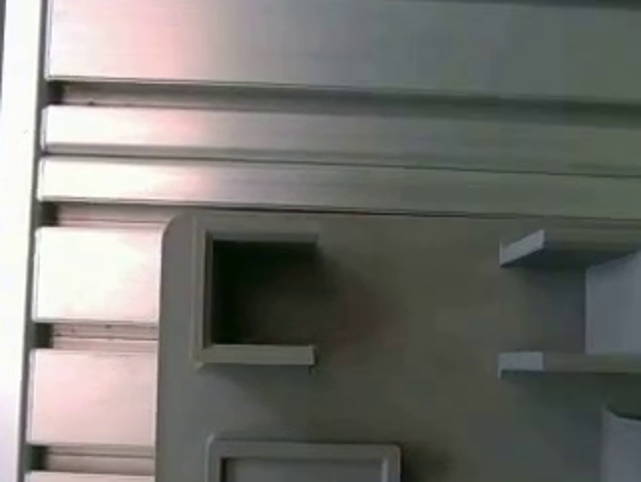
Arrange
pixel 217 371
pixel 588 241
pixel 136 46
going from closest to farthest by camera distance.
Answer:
pixel 588 241 < pixel 217 371 < pixel 136 46

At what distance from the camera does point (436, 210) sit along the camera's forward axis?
0.26m

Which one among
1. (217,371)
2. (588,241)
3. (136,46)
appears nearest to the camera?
(588,241)

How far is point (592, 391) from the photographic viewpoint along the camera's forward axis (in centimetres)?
25.1

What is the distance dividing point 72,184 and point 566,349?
168 mm

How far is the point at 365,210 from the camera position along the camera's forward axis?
0.26m

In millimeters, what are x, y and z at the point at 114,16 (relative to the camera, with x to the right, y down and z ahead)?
(-68, -74, 266)

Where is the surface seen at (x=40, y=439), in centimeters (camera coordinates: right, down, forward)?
(-9.1, 6.4, 24.6)

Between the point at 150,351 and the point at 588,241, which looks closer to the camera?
the point at 588,241

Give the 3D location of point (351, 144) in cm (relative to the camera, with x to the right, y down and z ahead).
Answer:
(1.0, -3.1, 26.6)

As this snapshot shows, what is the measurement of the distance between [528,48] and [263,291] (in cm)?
11.9

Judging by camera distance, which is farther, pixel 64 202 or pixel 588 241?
pixel 64 202

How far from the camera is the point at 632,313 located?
0.739 feet

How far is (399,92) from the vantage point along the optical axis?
0.881 ft

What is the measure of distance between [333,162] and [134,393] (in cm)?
10.0

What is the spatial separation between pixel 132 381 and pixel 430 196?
115 mm

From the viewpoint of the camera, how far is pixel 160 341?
0.25m

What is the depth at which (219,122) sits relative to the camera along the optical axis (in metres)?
0.26

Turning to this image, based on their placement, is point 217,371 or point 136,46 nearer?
point 217,371

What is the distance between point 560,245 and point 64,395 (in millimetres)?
159

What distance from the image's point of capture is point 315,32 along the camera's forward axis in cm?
26.9

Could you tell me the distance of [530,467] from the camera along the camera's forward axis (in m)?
0.25
